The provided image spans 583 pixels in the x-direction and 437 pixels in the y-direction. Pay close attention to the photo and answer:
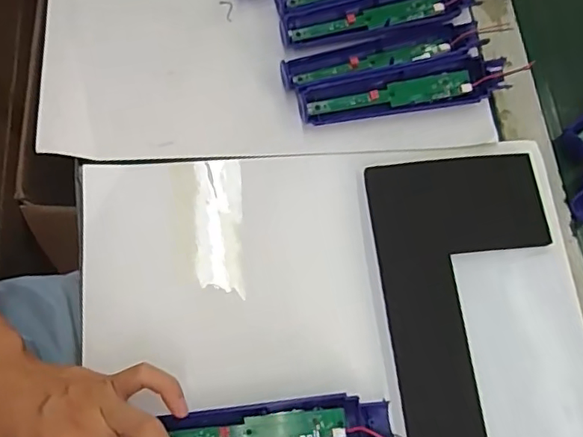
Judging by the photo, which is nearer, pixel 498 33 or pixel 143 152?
pixel 143 152

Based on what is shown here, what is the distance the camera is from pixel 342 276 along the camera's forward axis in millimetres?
443

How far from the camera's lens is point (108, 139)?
43.5 cm

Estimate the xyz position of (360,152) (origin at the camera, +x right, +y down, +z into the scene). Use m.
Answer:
(0.055, -0.054, 0.461)

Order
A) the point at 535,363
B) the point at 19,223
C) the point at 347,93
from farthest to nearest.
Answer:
the point at 19,223
the point at 347,93
the point at 535,363

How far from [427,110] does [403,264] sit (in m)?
0.13

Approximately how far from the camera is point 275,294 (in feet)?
1.42

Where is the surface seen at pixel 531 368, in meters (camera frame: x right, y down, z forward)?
(0.174, 0.109, 0.422)

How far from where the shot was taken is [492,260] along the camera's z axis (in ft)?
1.45

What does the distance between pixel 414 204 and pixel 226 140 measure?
158 millimetres

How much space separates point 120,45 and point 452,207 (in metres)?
0.30

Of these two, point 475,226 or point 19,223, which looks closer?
point 475,226

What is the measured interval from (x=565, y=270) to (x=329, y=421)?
0.22 metres

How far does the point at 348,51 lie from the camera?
0.48 m

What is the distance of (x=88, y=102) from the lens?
0.44m

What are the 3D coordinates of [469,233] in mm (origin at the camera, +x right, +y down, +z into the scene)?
(138, 11, 448)

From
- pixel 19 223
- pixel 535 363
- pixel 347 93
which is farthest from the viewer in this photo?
pixel 19 223

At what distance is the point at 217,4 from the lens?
0.49 meters

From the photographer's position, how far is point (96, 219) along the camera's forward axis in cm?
42.8

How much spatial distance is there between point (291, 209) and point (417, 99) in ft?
0.46

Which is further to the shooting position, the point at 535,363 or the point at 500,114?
the point at 500,114

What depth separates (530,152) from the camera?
0.47 metres

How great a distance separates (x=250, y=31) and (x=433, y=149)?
18.4cm
